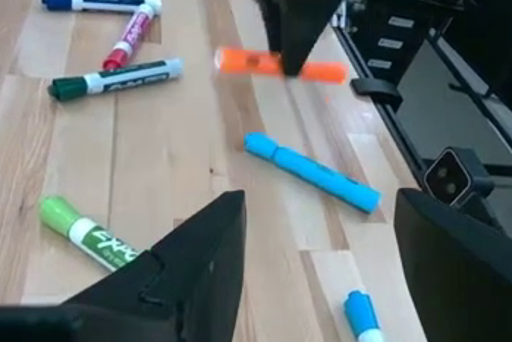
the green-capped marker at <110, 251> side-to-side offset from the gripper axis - 11.3 cm left
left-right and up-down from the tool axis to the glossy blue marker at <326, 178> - 2.6 cm right and 11.6 cm down
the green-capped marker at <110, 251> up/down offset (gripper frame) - 11.0 cm down
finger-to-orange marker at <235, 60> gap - 29.5 cm
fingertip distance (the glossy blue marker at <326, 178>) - 28.6 cm
